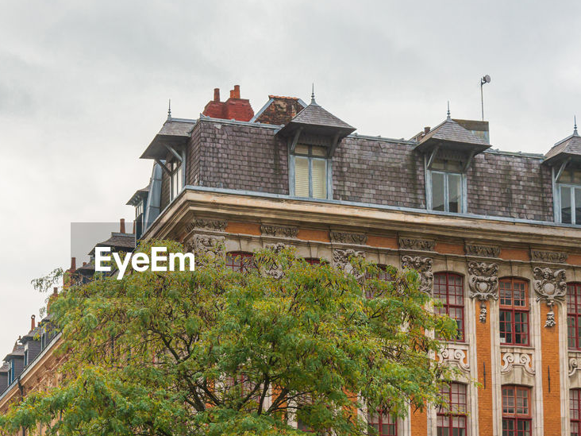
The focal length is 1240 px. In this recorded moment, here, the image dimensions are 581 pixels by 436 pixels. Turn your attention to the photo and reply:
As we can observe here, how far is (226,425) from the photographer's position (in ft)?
84.6

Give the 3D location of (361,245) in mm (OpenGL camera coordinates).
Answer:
(2170, -853, -37980)

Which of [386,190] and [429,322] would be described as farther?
[386,190]

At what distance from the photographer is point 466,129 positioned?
42.5 metres

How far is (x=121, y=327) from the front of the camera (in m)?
28.7

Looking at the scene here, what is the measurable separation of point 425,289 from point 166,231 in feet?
27.1

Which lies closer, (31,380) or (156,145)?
(156,145)

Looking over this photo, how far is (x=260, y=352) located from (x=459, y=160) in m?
16.3

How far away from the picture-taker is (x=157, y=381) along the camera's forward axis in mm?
27706

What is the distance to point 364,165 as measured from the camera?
1566 inches

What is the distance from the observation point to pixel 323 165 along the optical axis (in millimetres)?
39381

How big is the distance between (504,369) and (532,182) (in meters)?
6.69

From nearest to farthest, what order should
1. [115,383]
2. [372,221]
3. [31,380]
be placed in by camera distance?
[115,383] < [372,221] < [31,380]

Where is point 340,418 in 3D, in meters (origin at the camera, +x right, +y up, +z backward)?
(1.11, -4.46, -27.51)

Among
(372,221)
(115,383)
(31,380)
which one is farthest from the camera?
(31,380)

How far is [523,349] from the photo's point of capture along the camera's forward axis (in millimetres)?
39342

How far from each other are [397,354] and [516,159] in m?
13.3

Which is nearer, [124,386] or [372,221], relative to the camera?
[124,386]

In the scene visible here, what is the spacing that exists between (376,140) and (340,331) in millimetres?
14627

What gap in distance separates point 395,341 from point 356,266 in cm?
282

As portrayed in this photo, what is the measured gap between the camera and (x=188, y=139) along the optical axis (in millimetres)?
39457

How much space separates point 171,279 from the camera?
28734 millimetres

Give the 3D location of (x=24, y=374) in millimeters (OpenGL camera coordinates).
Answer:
(-13262, -7785, -60764)
